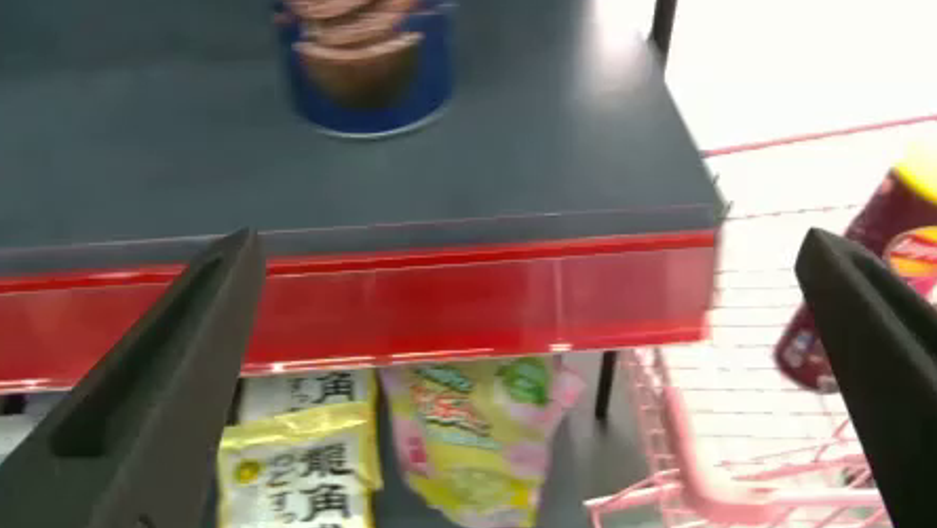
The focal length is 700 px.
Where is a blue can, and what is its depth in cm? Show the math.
Position in the image: (355, 13)
Edge pixels: (275, 16), (450, 16)
Apparent size = 450 - 275 = 175 px
Real size ≈ 5.6 cm
Depth = focal length * real size / apparent size = 700 * 5.6 / 175 = 22.4 cm
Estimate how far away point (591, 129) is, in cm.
24.0
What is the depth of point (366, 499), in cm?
53.2
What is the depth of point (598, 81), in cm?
26.2
